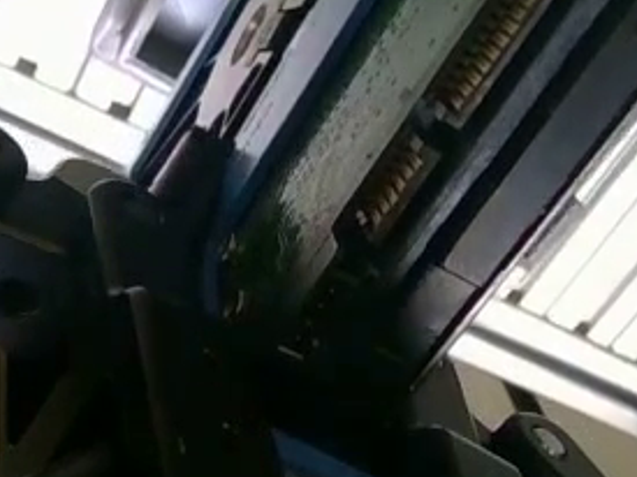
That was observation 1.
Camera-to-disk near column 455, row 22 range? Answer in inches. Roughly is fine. The camera is 4 inches from the disk near column 455, row 22.
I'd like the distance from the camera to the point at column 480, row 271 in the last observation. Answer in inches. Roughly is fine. Looks like 4 inches.
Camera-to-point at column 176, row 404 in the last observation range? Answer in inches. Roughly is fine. It's roughly 3 inches from the lens.
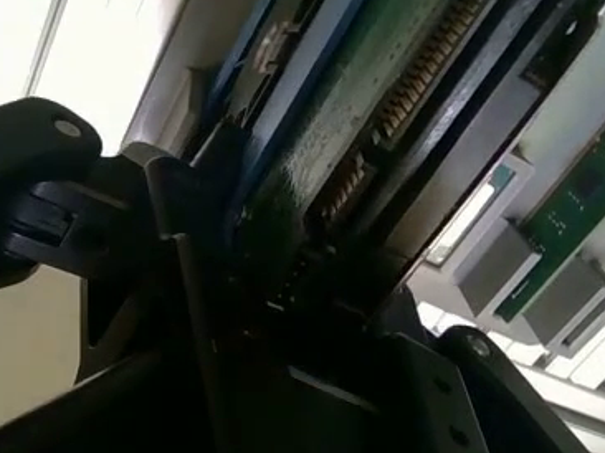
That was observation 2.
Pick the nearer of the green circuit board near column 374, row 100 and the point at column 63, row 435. Going with the point at column 63, row 435.
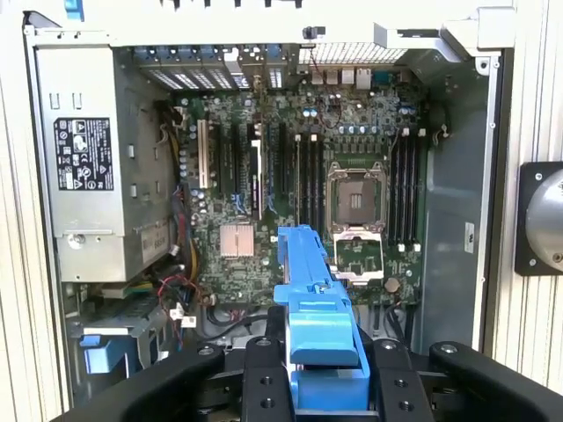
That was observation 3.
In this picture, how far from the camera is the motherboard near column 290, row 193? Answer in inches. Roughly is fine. It's about 18 inches away.
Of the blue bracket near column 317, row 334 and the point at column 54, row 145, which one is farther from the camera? The point at column 54, row 145.
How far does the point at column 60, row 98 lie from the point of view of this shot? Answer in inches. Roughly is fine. Looks like 12 inches.
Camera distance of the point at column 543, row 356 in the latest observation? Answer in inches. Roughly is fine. 20 inches from the camera.
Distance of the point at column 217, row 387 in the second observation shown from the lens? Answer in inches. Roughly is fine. Around 3 inches.
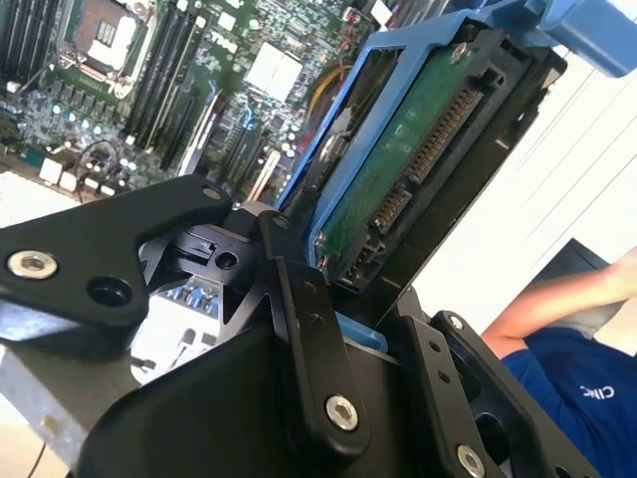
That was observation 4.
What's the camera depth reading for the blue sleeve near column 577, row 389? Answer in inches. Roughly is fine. That's 29 inches.
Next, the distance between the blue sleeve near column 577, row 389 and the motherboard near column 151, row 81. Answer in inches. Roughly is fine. Around 34 inches.
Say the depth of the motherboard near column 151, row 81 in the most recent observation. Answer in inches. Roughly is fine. The camera is 16 inches from the motherboard near column 151, row 81 in the most recent observation.
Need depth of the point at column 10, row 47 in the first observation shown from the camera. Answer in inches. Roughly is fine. Estimated at 14 inches.
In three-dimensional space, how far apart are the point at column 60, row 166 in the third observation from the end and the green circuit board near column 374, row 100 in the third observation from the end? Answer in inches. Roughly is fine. The distance is about 2 inches.
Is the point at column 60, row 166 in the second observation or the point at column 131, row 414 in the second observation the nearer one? The point at column 131, row 414 in the second observation, by the look of it.
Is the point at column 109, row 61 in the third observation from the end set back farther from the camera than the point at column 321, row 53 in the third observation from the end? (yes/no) yes
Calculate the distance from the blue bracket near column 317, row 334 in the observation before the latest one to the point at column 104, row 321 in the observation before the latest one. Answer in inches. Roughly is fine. Looks like 13 inches.
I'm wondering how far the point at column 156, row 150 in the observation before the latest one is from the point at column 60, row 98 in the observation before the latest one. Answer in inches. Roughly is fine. I'd say 4 inches.
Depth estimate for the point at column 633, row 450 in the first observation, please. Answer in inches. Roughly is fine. About 20 inches from the camera.
